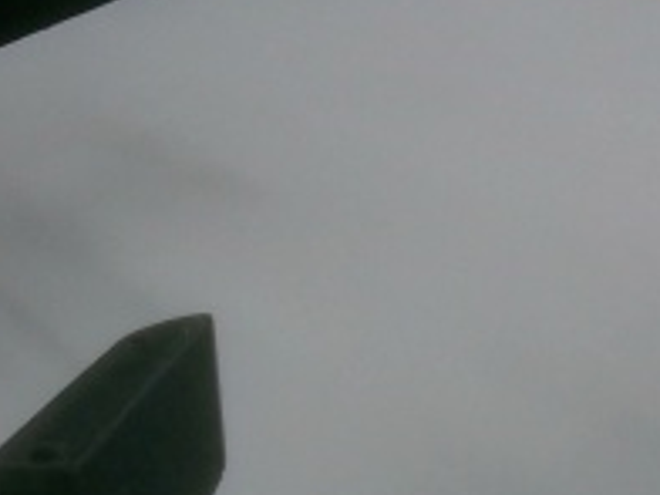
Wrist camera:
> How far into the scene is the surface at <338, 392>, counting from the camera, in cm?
25.6 cm.
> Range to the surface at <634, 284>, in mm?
268 mm.
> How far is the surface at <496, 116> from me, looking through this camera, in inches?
14.9 in.
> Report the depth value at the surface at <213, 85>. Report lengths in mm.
459 mm.
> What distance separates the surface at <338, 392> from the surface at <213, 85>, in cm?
26.0 cm.
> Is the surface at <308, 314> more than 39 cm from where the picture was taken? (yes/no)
No.
